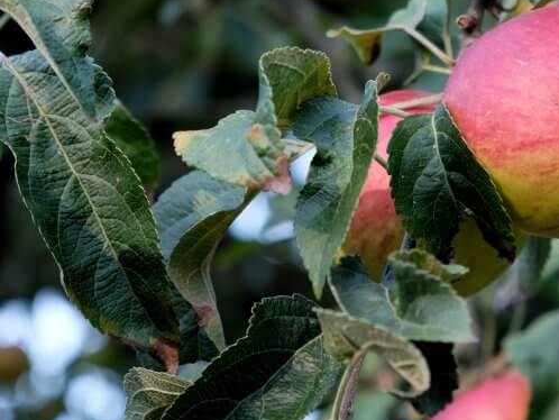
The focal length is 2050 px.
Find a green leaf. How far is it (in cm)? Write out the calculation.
Location: (332, 175)
Endpoints: (314, 290), (372, 81)
Size in the image = √((372 − 314)² + (290 − 81)²) = 217 px
Physical size ≈ 6.4 cm
Depth = focal length × physical size / size in the image = 2050 × 6.4 / 217 = 60.5 cm
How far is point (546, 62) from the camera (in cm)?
63.7
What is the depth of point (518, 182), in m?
0.631
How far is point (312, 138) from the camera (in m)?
0.621
